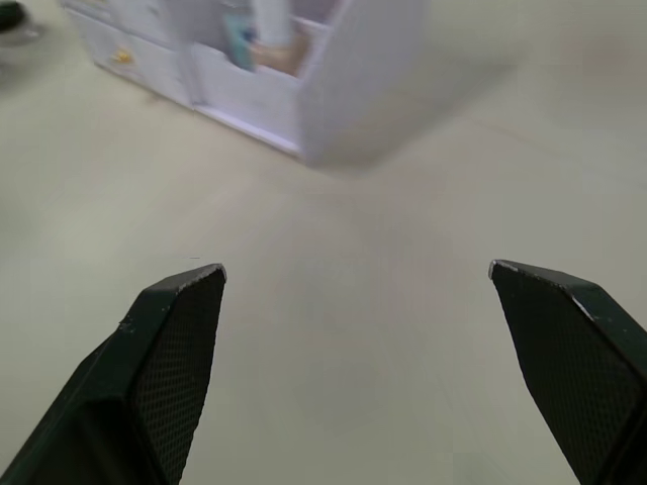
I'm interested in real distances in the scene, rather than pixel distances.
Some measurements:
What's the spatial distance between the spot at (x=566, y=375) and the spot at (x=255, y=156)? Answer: 27.5cm
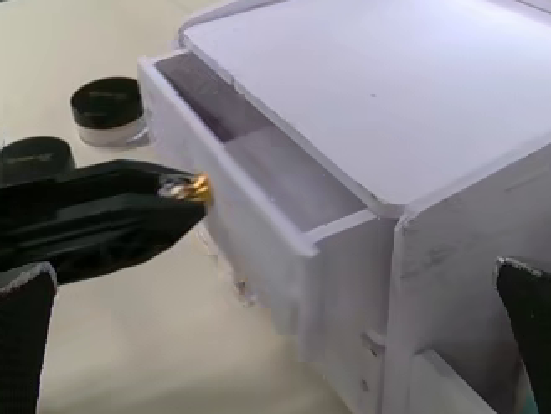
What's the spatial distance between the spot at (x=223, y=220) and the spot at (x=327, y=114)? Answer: 5.4cm
